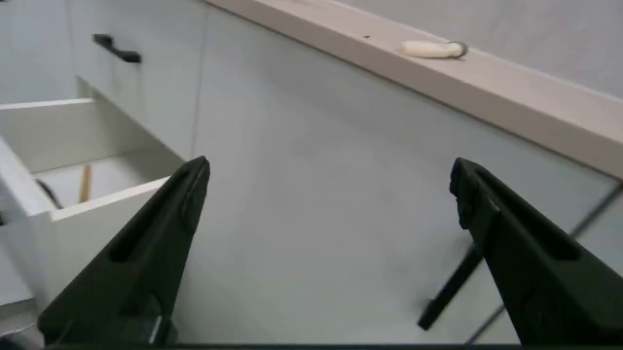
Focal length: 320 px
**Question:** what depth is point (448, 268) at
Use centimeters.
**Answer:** 26.8 centimeters

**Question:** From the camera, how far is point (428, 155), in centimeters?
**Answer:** 26.0 centimeters

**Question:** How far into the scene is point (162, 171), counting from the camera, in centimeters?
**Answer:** 67.0 centimeters

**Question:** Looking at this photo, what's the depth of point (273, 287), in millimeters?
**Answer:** 419 millimeters

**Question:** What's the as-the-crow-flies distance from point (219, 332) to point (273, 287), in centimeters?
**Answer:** 19.8 centimeters

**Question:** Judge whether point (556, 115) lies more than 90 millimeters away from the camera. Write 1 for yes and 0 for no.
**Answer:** 1

